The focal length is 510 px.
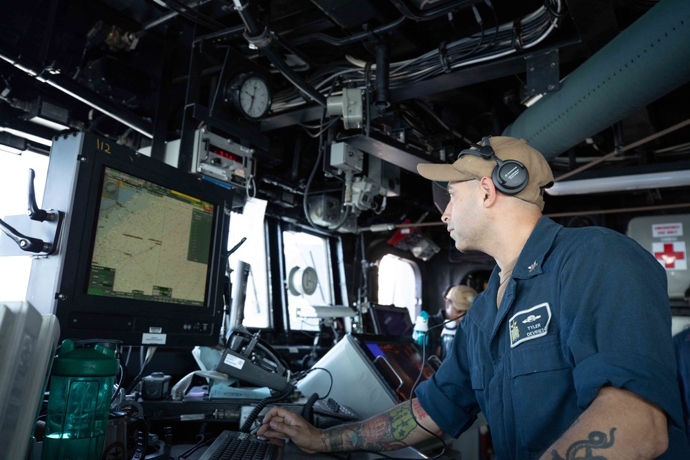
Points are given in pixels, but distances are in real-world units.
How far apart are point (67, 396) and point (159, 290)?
502 mm

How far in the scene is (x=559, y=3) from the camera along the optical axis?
2.05 m

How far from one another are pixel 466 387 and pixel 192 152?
64.7 inches

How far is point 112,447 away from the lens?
105 centimetres

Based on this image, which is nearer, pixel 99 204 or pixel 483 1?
pixel 99 204

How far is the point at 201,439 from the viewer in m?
1.42

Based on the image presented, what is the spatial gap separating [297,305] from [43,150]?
2272 millimetres

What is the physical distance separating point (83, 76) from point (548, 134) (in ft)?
7.78

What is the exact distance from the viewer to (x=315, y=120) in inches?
133

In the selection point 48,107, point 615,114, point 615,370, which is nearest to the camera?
point 615,370

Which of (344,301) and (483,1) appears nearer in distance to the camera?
(483,1)

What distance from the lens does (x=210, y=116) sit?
2416 mm

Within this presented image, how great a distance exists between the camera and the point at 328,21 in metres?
2.52

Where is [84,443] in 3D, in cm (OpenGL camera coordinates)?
(-51, -42, -101)

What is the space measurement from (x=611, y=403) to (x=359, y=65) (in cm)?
222

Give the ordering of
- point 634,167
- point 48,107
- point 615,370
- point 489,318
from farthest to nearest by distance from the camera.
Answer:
point 634,167 → point 48,107 → point 489,318 → point 615,370

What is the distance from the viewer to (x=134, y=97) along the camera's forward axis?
281cm

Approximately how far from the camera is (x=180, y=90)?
9.93 feet

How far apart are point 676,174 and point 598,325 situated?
2930mm

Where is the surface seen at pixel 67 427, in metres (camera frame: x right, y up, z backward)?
(-0.56, -0.40, -1.03)

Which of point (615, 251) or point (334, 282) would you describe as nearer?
point (615, 251)

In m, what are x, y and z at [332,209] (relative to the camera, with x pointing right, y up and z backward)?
(-0.10, 0.17, -4.29)

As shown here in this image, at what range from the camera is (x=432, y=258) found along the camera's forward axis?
6.21 metres
